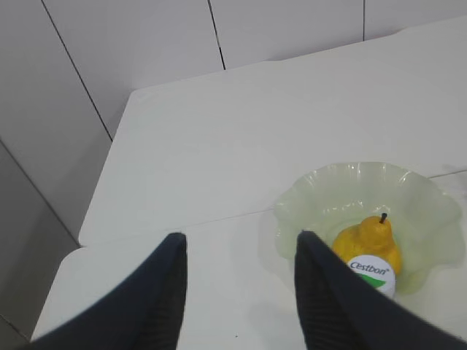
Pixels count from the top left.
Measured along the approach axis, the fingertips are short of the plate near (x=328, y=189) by 370 millimeters.
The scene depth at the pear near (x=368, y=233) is 386 millimeters.
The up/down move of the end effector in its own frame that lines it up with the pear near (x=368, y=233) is 136 millimeters down.
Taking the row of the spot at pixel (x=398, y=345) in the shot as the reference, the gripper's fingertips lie above it.
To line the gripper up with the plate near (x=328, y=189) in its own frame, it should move 132 millimeters right and 149 millimeters down.
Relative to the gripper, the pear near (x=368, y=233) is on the right.
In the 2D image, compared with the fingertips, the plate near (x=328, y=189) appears higher.
